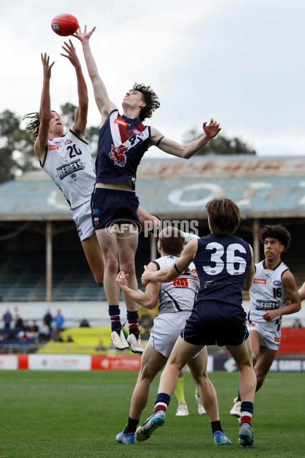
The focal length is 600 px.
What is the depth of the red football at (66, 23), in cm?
750.8
